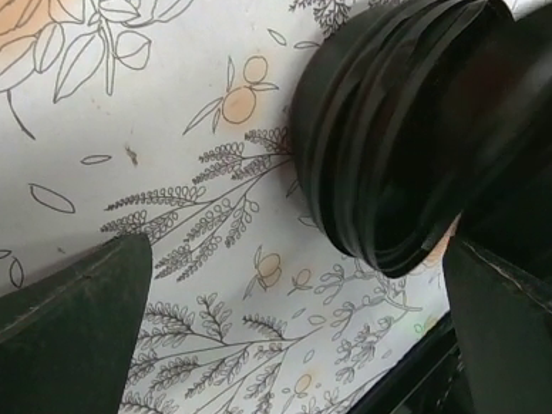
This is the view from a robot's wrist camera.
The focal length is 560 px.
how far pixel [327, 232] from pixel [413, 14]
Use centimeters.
about 7.0 centimeters
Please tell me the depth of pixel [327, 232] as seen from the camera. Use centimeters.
about 17.6 centimeters
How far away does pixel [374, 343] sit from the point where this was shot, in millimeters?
about 262 millimeters
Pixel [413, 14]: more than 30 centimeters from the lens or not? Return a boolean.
false
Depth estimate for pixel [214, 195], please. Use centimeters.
about 16.4 centimeters
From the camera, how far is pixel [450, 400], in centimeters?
about 31.3 centimeters
